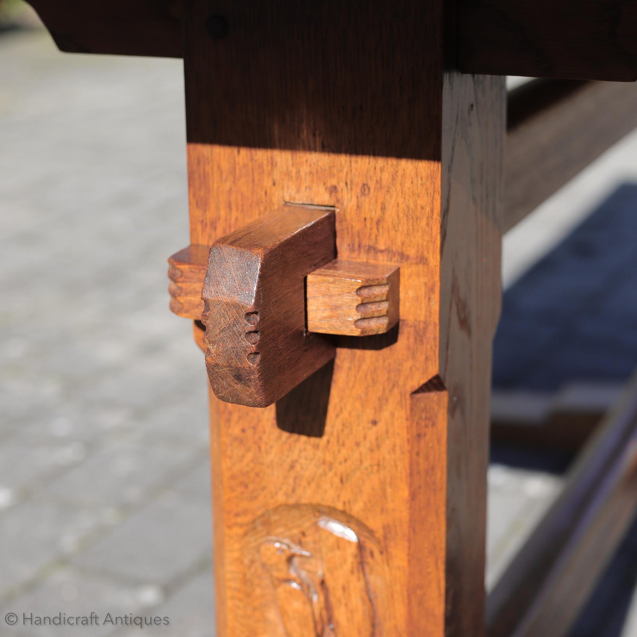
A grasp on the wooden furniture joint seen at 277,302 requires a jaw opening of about 90 millimetres.
